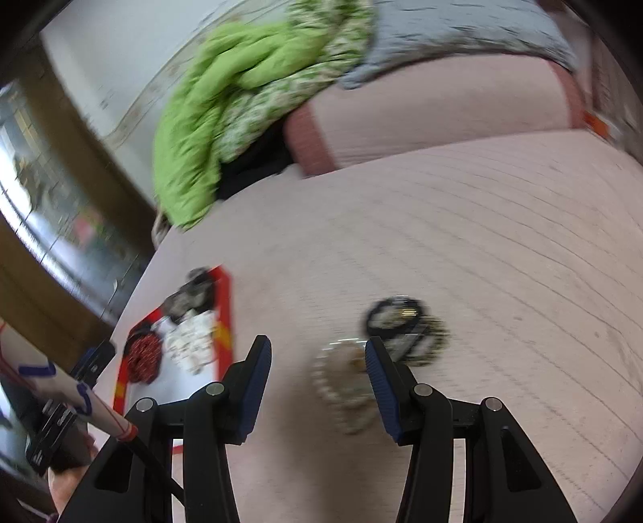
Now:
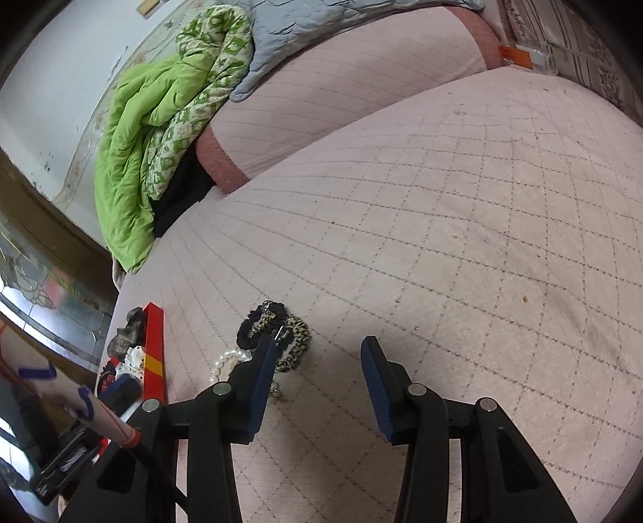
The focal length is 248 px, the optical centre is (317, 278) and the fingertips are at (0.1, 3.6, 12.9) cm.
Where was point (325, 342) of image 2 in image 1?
[460, 344]
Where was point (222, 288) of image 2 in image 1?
[325, 270]
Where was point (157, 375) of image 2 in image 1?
[225, 348]
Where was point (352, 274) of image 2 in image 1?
[480, 288]
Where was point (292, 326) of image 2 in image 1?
[428, 324]
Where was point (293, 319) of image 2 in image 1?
[431, 317]
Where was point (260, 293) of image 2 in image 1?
[384, 285]
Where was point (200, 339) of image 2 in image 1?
[295, 319]
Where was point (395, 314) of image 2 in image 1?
[519, 328]
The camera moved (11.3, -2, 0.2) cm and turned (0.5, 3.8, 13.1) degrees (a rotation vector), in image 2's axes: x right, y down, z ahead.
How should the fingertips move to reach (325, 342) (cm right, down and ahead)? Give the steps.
Same point in image 1: (460, 344)
Lens distortion: too large to triangulate
Depth ≈ 18.9 cm
Right of the camera = (x − centre x) × depth ÷ focal length = (325 − 317) × 18.9 ÷ 248 = 0.6 cm
Down from the camera = (y − centre y) × depth ÷ focal length = (342 − 278) × 18.9 ÷ 248 = 4.9 cm
From the fingertips = (right, down, depth) − fingertips = (0.6, 4.9, 18.9) − (0.1, 3.6, 12.9) = (0.5, 1.3, 6.0) cm
Between the fingers? no
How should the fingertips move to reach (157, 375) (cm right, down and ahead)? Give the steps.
Same point in image 1: (225, 348)
Lens distortion: too large to triangulate
Depth ≈ 26.3 cm
Right of the camera ≈ -21.5 cm
Down from the camera ≈ 12.9 cm
From the fingertips = (right, down, depth) − fingertips = (-21.5, 12.9, 26.3) − (0.1, 3.6, 12.9) = (-21.6, 9.3, 13.4) cm
Between the fingers? no
